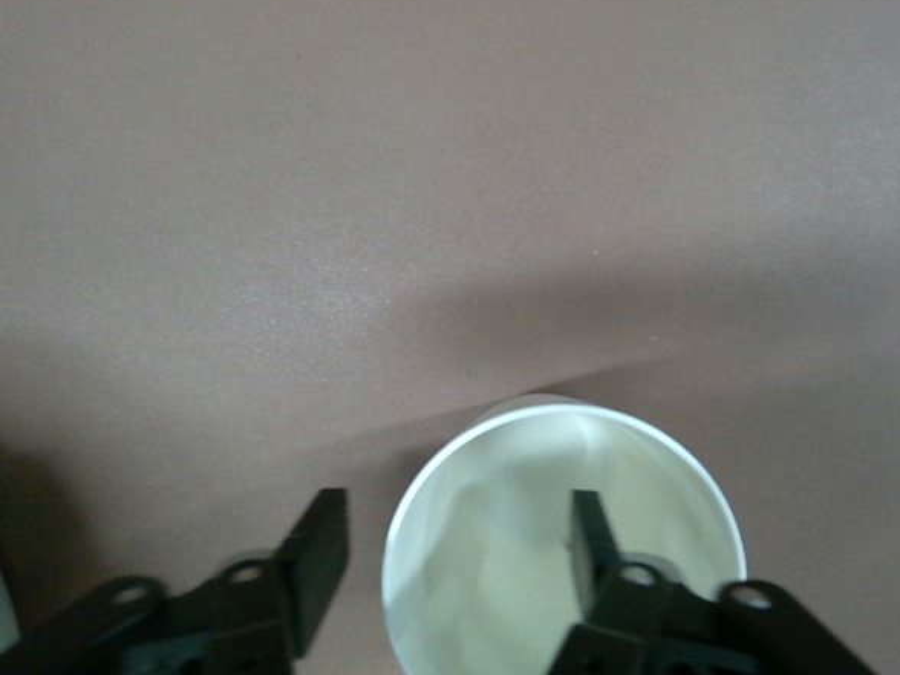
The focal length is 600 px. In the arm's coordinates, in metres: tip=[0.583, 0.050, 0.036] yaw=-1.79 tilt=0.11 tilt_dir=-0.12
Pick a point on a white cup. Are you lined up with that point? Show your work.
White cup: pixel (478, 586)
Going straight down, the gripper lands at: (465, 500)
Offset right in the picture ≈ 0.004 m
Offset up in the picture ≈ -0.024 m
Picture right, in the arm's axes = (cos(yaw), sin(yaw)) = (cos(-1.79), sin(-1.79)) = (-0.217, -0.976)
Picture up, in the arm's axes = (-sin(yaw), cos(yaw)) = (0.976, -0.217)
Move = offset right × picture right + offset up × picture up = 0.004 × (-0.217, -0.976) + (-0.024) × (0.976, -0.217) = (-0.024, 0.001) m
New position = tip + move = (0.583, 0.050) + (-0.024, 0.001) = (0.559, 0.051) m
Distance to move = √((-0.024)² + 0.001²) = 0.024 m
Lined up (within 0.02 m)? 0.024 ≥ 0.02, so no
